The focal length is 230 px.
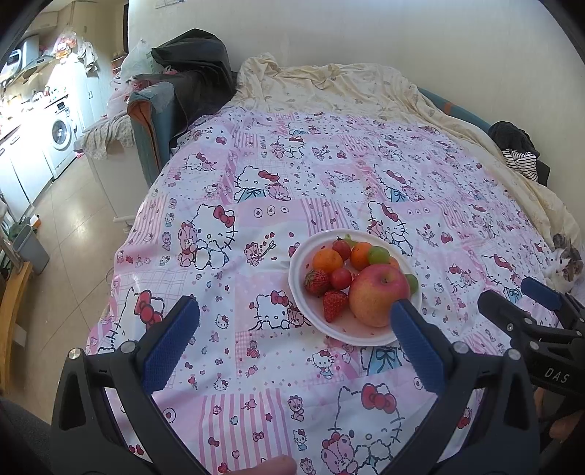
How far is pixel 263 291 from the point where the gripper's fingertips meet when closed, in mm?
160

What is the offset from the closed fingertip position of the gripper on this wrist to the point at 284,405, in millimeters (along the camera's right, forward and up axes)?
(-9, 45, -133)

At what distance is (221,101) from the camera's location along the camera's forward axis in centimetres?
98.9

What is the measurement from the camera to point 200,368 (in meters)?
0.201

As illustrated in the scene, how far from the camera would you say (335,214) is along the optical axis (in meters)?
0.404

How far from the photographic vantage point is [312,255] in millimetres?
341

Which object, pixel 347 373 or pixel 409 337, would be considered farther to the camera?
pixel 347 373

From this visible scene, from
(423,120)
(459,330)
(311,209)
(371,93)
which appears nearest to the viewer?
(459,330)

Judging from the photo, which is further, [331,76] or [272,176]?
[331,76]

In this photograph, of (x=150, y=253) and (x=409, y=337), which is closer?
(x=409, y=337)

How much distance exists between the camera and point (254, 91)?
42.04 inches

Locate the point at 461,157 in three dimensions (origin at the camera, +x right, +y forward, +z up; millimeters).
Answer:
(715, 720, 325)

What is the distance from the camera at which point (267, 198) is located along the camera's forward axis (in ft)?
1.309

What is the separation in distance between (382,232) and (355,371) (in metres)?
0.249

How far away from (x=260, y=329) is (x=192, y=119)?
675mm

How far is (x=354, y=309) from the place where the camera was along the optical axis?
26.2cm

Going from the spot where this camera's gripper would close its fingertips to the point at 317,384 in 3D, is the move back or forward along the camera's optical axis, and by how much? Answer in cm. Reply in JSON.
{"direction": "forward", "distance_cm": 6.6}

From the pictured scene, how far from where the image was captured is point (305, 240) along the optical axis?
0.341 m

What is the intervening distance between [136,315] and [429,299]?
1.332ft

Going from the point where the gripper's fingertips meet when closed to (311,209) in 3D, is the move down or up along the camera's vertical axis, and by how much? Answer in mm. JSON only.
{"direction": "up", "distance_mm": 78}

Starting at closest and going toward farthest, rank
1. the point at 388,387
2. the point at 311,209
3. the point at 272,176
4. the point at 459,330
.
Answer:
the point at 388,387 < the point at 459,330 < the point at 311,209 < the point at 272,176

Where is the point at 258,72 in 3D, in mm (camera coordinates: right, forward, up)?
(-217, 1129, 1007)

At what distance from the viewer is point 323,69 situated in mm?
1192

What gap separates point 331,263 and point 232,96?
1156 millimetres

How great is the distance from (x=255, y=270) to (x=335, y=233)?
145 mm

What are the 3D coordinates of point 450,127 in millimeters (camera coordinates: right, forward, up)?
(804, 855, 547)

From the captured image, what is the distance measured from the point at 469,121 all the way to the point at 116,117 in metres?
1.634
